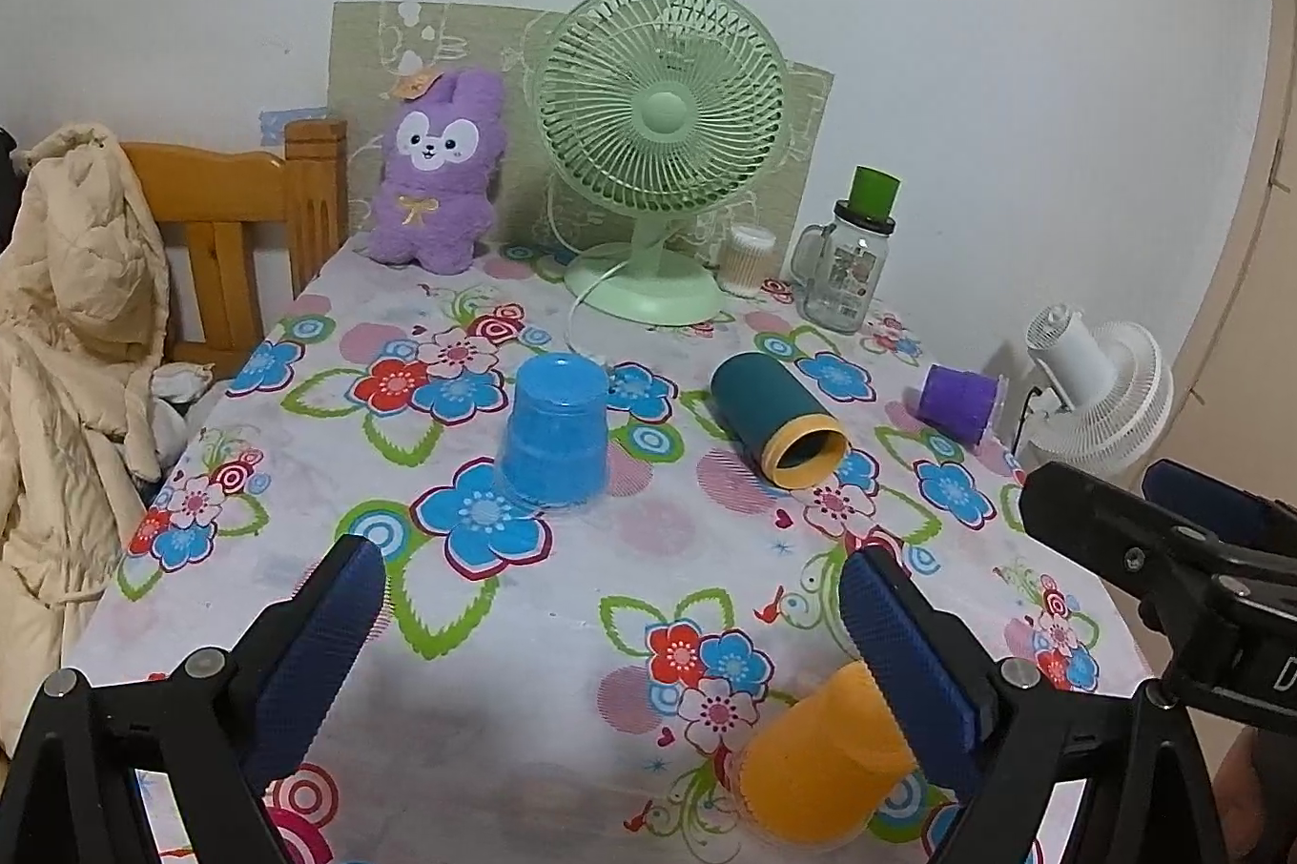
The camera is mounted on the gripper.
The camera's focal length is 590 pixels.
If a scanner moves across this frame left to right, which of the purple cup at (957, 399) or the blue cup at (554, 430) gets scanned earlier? the blue cup
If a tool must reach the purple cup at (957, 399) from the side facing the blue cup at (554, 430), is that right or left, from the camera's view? left
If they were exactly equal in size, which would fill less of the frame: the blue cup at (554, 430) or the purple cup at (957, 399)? the purple cup
